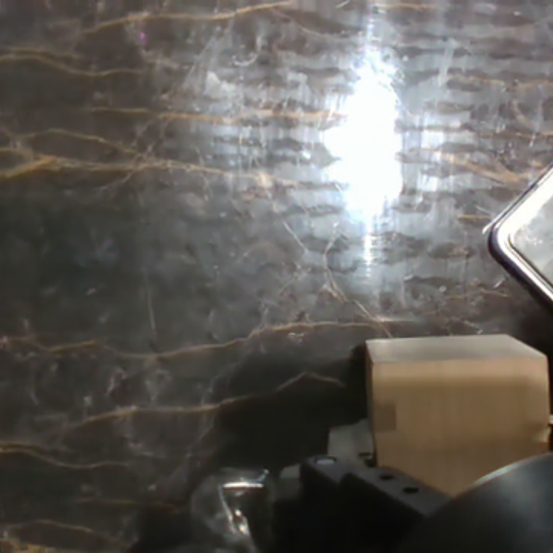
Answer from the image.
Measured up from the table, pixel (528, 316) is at 0.0 inches.
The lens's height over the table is 10.4 inches.
